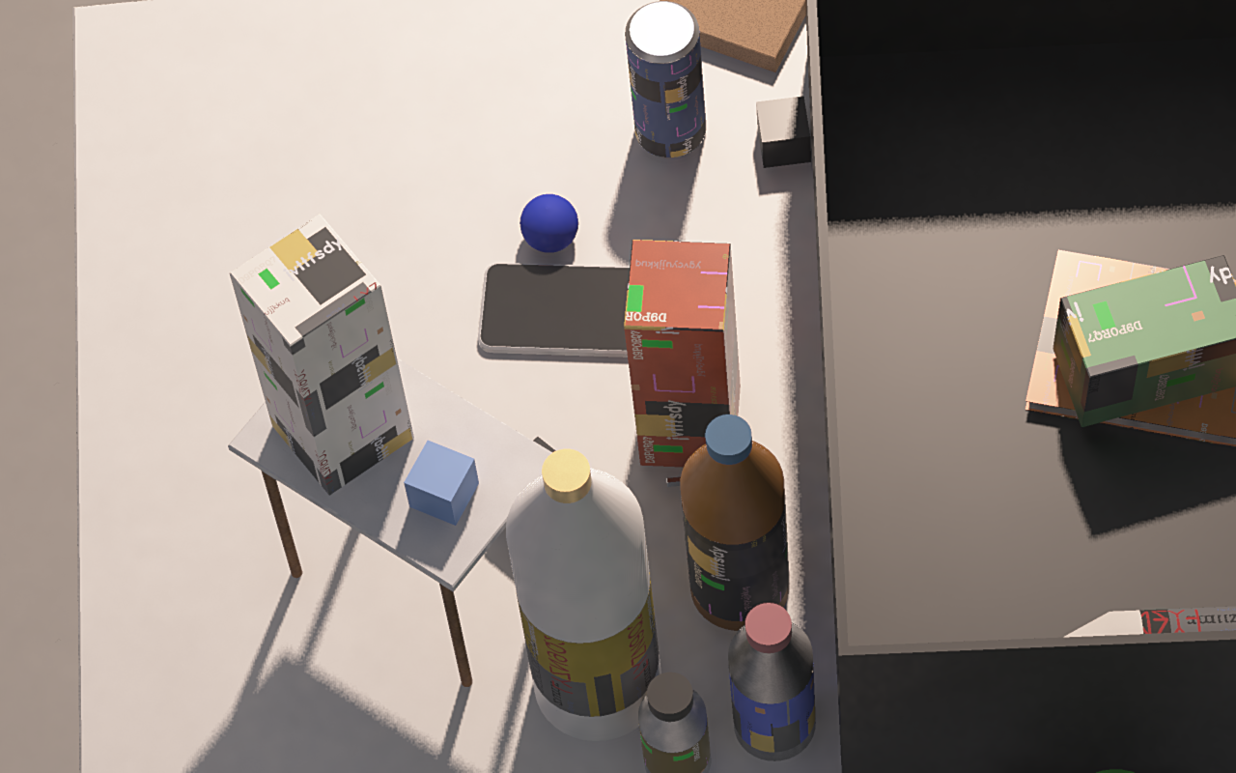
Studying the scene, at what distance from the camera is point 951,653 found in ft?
8.33

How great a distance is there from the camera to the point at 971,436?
2854 millimetres

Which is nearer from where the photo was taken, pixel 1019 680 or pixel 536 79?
pixel 1019 680

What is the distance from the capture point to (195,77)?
304.5 centimetres

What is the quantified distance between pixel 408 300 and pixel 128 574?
0.29m

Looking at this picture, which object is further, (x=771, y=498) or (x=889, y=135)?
(x=889, y=135)

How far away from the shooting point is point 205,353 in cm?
292.8

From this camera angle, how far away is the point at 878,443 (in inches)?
112.43

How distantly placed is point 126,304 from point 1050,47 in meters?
0.71

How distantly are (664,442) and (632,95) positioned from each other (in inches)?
10.75

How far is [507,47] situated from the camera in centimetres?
304.1

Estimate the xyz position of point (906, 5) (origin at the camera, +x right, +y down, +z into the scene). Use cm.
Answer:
(21.0, -27.8, 295.9)

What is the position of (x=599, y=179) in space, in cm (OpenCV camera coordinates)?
(-1.4, -15.2, 298.0)

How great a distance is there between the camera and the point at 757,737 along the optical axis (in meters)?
2.72

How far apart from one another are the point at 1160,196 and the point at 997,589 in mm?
340

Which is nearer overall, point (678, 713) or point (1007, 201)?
point (678, 713)

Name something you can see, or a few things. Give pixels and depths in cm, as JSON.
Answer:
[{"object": "box", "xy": [1148, 340], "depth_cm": 277.6}]

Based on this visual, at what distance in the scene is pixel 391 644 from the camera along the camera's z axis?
280.5 centimetres
